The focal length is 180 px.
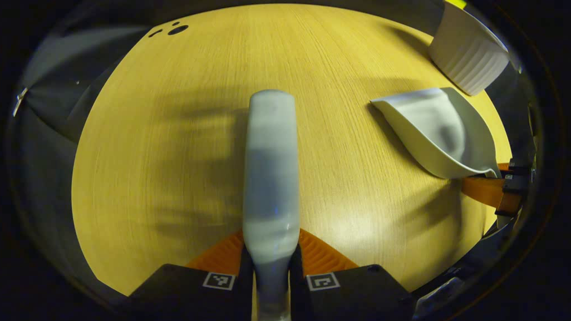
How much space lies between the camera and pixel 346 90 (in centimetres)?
20.5

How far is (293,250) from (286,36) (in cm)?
33.6

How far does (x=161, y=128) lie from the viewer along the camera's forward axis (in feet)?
0.573

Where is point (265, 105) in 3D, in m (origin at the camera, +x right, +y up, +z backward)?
(-0.016, 0.049, -0.135)

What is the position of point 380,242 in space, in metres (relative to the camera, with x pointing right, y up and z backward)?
(0.103, -0.099, -0.151)

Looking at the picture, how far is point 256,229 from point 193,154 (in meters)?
0.114

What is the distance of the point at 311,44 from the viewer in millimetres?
233

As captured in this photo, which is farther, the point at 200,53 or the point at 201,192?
the point at 200,53

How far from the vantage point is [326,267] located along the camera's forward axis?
0.086 m

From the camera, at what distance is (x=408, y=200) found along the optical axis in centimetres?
16.6

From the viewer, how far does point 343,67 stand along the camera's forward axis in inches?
8.61

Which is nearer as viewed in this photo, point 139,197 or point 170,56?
point 139,197

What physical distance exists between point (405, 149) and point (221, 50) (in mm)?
312

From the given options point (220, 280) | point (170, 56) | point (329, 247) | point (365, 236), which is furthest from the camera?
point (170, 56)

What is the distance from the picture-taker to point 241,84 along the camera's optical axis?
0.198 metres

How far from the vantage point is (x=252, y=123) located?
0.131 metres

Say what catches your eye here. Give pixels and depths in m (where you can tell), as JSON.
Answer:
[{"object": "garbage bin", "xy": [469, 58]}, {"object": "wooden desktop", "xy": [180, 130], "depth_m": 0.175}, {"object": "small broom", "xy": [271, 169], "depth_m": 0.120}, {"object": "dustpan", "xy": [439, 130]}]

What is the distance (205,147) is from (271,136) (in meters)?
0.085
